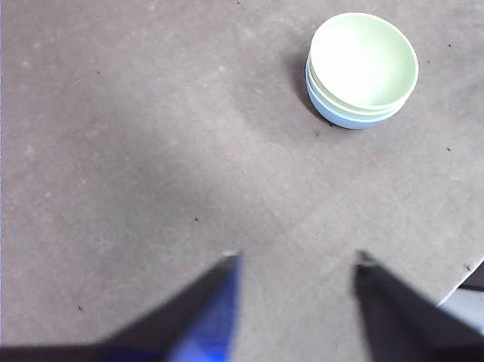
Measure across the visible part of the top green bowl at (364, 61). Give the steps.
Actual span ~ 14.2 cm
Edge pixels: (314, 36), (413, 86)
Apparent span = sqrt((413 - 314)**2 + (86 - 36)**2) = 111 px
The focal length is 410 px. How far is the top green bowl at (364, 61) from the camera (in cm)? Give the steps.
Depth = focal length * actual span / apparent span = 410 * 14.2 / 111 = 52.5 cm
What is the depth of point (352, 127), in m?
0.543
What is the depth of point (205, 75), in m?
0.566
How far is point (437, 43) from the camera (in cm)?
65.5
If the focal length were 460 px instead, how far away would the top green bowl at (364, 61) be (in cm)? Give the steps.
Depth = focal length * actual span / apparent span = 460 * 14.2 / 111 = 58.8 cm
